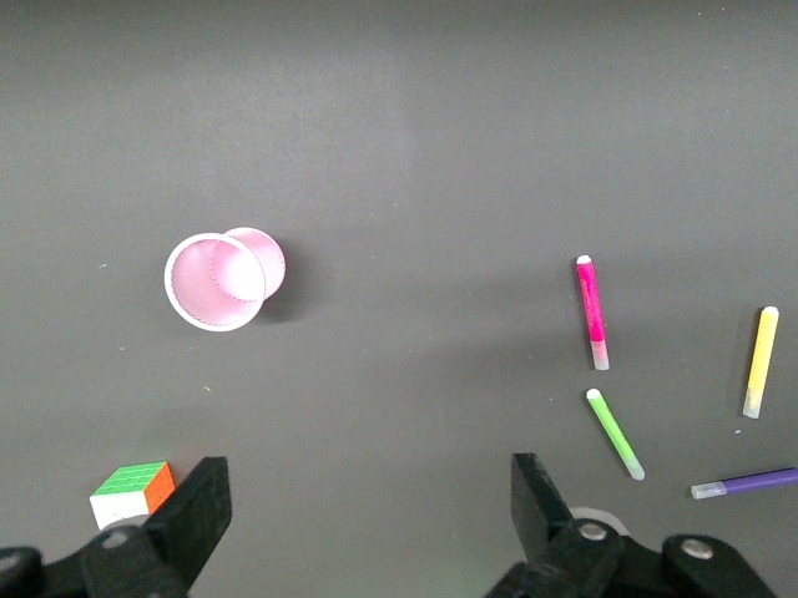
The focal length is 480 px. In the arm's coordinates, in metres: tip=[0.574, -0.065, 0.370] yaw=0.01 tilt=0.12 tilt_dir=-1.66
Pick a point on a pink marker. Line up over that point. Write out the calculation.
Pink marker: at (589, 283)
Spot straight below the gripper: (397, 290)
Offset right in the image ≈ 0.206 m
Offset up in the image ≈ 0.006 m
Image right, in the arm's axes = (cos(yaw), sin(yaw)) = (cos(0.01), sin(0.01)) = (1.000, 0.010)
Image up, in the arm's axes = (-sin(yaw), cos(yaw)) = (-0.010, 1.000)
Move = offset right * image right + offset up * image up = 0.206 * (1.000, 0.010) + 0.006 * (-0.010, 1.000) = (0.206, 0.008) m
Goal = tip + move = (0.574, -0.065) + (0.206, 0.008) = (0.780, -0.057) m
Distance to move = sqrt(0.206^2 + 0.008^2) = 0.206 m
Lined up before the move (within 0.02 m)? 0.206 >= 0.02, so no
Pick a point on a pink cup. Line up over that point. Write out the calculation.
Pink cup: at (220, 277)
Spot straight below the gripper: (397, 290)
Offset right in the image ≈ -0.191 m
Offset up in the image ≈ 0.020 m
Image right, in the arm's axes = (cos(yaw), sin(yaw)) = (cos(0.01), sin(0.01)) = (1.000, 0.010)
Image up, in the arm's axes = (-sin(yaw), cos(yaw)) = (-0.010, 1.000)
Move = offset right * image right + offset up * image up = -0.191 * (1.000, 0.010) + 0.020 * (-0.010, 1.000) = (-0.191, 0.018) m
Goal = tip + move = (0.574, -0.065) + (-0.191, 0.018) = (0.383, -0.047) m
Distance to move = sqrt((-0.191)^2 + 0.018^2) = 0.192 m
Lined up before the move (within 0.02 m)? 0.192 >= 0.02, so no
